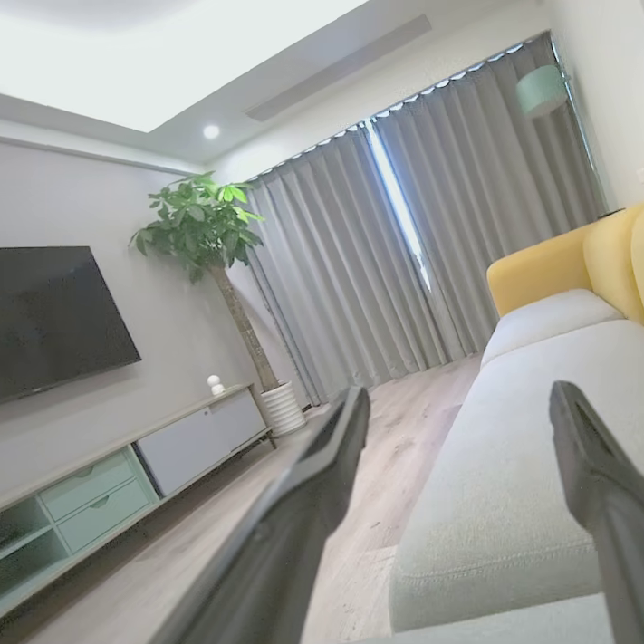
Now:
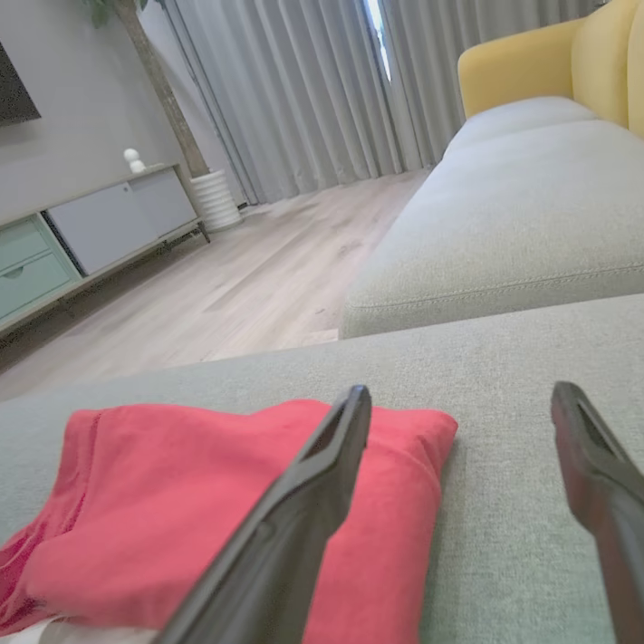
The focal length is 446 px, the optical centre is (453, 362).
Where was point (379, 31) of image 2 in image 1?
[418, 255]
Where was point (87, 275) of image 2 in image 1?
[164, 497]
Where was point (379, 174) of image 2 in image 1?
[426, 367]
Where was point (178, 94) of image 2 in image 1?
[255, 324]
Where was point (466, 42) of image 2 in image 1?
[491, 254]
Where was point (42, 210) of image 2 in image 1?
[132, 441]
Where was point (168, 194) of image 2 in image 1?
[241, 411]
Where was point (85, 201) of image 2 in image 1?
[170, 428]
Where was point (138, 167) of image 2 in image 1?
[218, 389]
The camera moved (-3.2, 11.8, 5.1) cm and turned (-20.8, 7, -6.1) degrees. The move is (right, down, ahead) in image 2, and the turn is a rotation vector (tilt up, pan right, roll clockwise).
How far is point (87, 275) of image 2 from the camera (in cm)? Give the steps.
Match in image 1: (164, 497)
Lens distortion: too large to triangulate
Depth by eye ≈ 199.4 cm
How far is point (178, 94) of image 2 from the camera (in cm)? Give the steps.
Match in image 1: (255, 324)
Lens distortion: too large to triangulate
Depth by eye ≈ 306.5 cm
